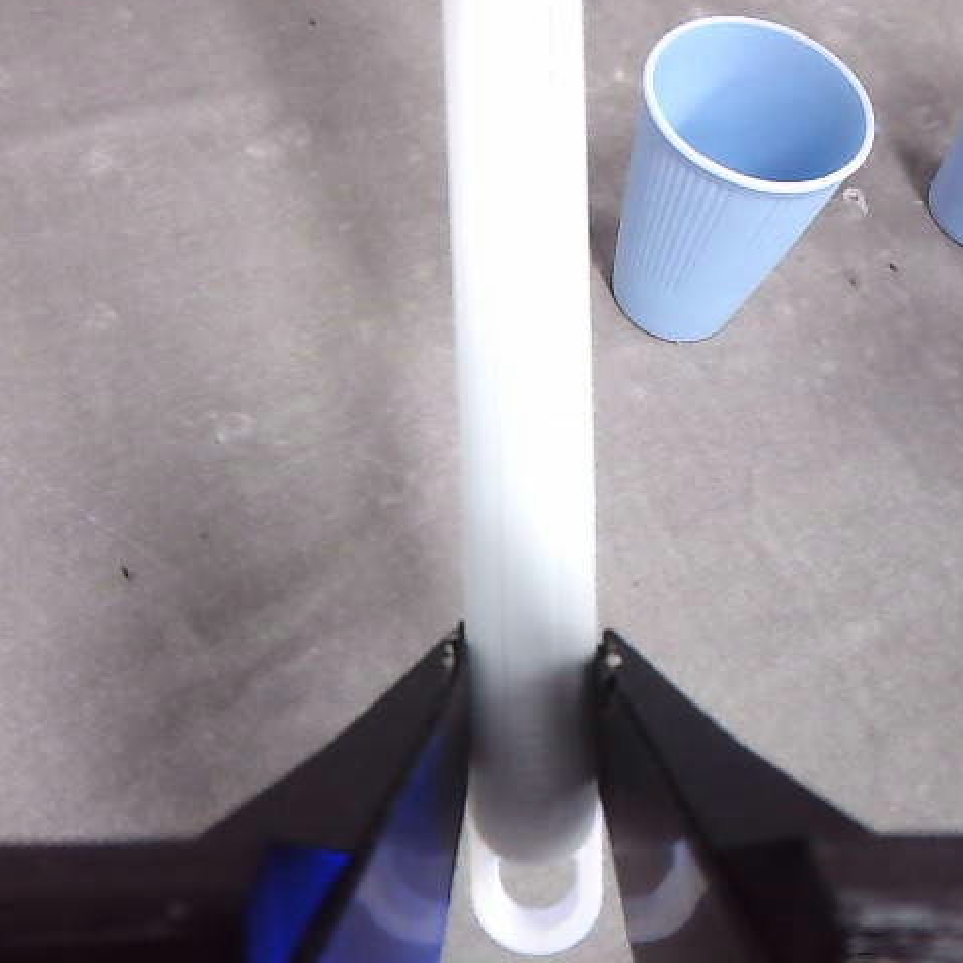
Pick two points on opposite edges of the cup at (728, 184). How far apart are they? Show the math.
Physical span ≈ 7.4 cm
Opposite edges: (640, 109), (795, 241)
Span in the image = √((795 − 640)² + (241 − 109)²) = 204 px
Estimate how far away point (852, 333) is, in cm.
42.2
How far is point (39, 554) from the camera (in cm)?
32.2
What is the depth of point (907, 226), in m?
0.458
